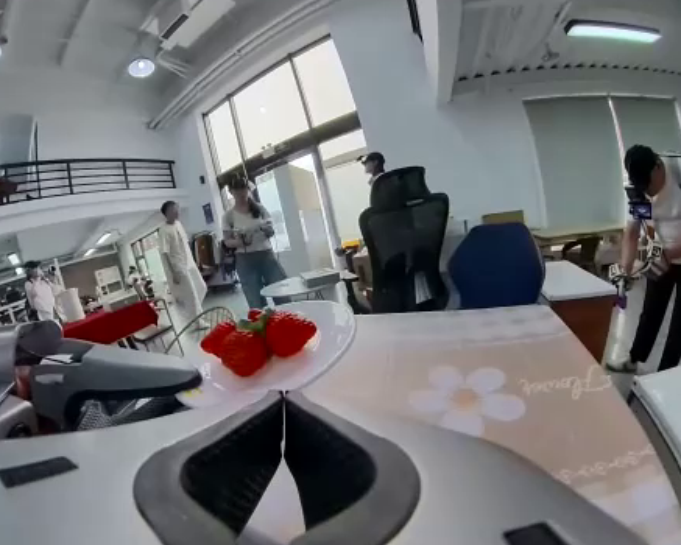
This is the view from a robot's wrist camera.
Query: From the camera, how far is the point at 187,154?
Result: About 449.5 centimetres.
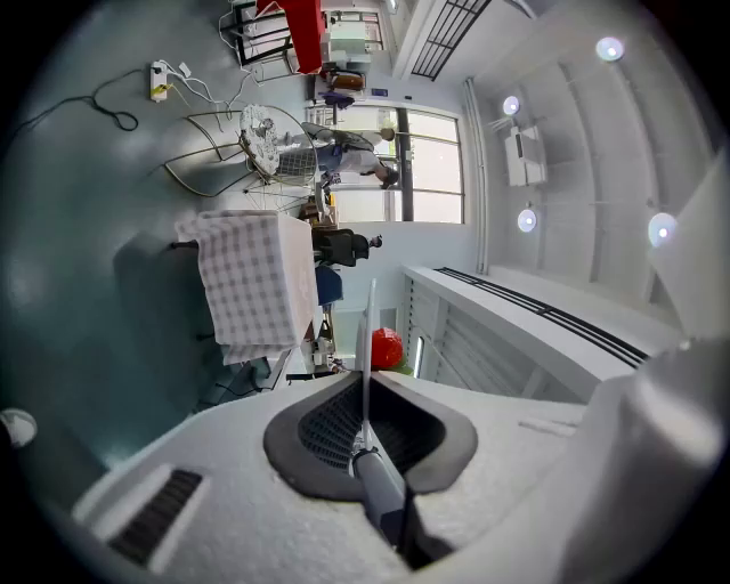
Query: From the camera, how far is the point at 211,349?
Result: About 78.9 centimetres.
